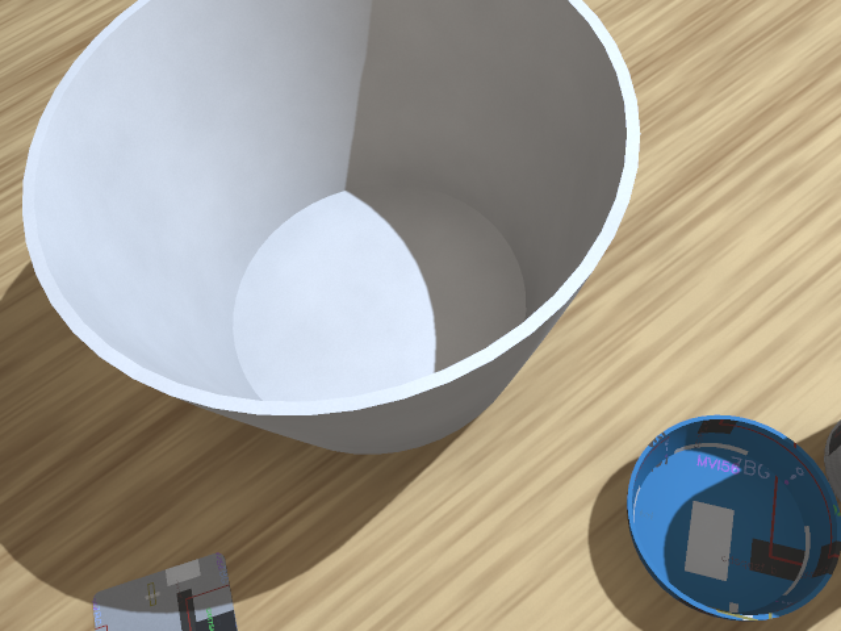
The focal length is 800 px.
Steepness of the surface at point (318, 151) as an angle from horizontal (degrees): 76
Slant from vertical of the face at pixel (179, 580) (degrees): 90
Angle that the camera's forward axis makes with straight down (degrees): 29
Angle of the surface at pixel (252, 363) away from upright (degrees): 90
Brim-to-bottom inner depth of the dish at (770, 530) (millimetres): 22
